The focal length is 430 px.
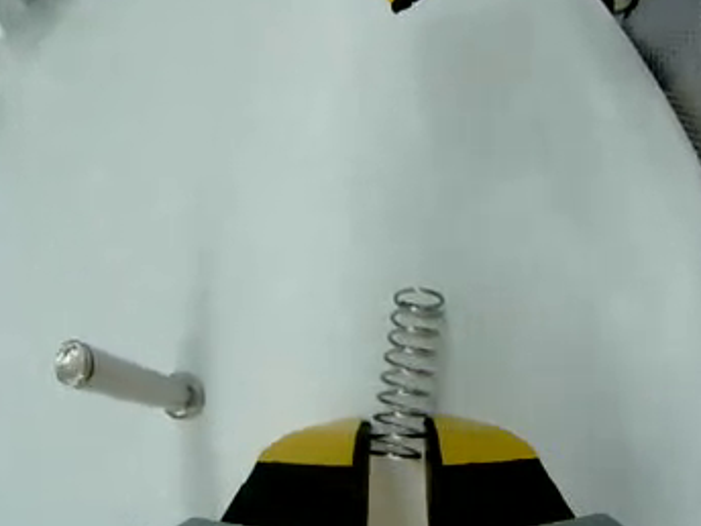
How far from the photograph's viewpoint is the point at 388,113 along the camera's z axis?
0.582ft

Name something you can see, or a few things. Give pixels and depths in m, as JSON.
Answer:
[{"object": "metal pin", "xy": [129, 380], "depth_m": 0.103}, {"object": "spring", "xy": [412, 359], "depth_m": 0.135}]

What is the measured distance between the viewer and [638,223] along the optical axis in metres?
0.141

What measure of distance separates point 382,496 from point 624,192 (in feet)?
0.476

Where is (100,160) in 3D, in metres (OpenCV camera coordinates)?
(-0.132, -0.051, 0.194)

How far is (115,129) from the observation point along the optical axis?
0.202m

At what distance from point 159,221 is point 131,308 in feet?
0.130

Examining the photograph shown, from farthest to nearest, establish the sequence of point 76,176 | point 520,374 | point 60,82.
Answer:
point 60,82 > point 76,176 > point 520,374

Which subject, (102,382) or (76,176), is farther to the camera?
(76,176)

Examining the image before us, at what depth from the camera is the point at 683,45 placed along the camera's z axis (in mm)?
153

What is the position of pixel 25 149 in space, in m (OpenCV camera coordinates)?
(-0.213, -0.067, 0.214)

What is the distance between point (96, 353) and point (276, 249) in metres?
0.081

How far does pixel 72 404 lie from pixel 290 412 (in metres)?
0.096

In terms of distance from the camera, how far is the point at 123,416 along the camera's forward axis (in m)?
0.140

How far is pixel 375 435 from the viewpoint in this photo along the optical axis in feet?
0.402

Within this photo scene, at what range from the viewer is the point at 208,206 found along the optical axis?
17.1cm

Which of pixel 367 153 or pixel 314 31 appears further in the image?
pixel 314 31

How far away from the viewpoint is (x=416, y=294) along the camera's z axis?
14.4 cm
